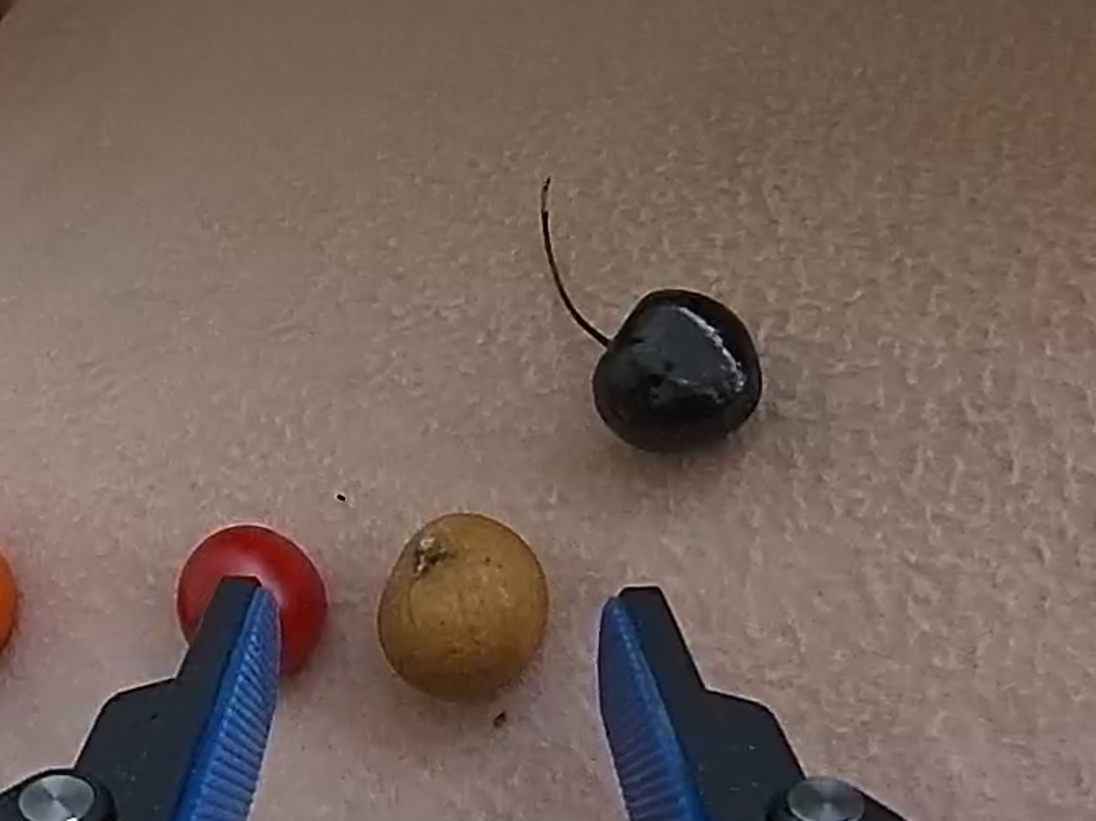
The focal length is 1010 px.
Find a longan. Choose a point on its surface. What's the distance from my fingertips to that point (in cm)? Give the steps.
Where the fingertips would meet: at (434, 635), depth ≈ 12.9 cm
Longan: at (462, 602), depth ≈ 13.7 cm
Ahead = object depth - fingertip depth = 13.7 - 12.9 = 0.8 cm
Right of the fingertips ≈ 0.4 cm
Down from the fingertips ≈ -0.2 cm
Distance = √(ahead² + right² + down²) = √(0.8² + 0.4² + (-0.2)²) = 0.9 cm
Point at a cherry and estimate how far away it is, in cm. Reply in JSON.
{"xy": [681, 370], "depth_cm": 14.2}
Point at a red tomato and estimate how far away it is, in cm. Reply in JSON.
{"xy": [247, 550], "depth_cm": 16.0}
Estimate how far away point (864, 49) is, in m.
0.171
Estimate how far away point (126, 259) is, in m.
0.232
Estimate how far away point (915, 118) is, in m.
0.161
